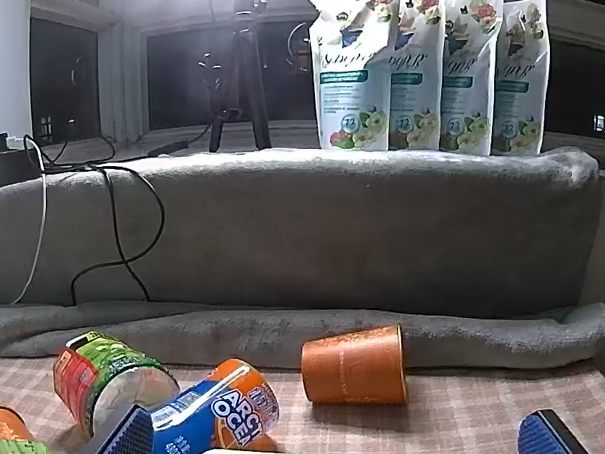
> Suppose a robot labels objects in order along a horizontal pass, and the grey blanket roll seen at (185, 334) gets a later label than the smaller orange cup seen at (351, 367). Did it start at the right or left?
right
> If you cropped inward from the right edge of this photo, which would be cut off first, the smaller orange cup seen at (351, 367) or the grey blanket roll seen at (185, 334)?
the smaller orange cup
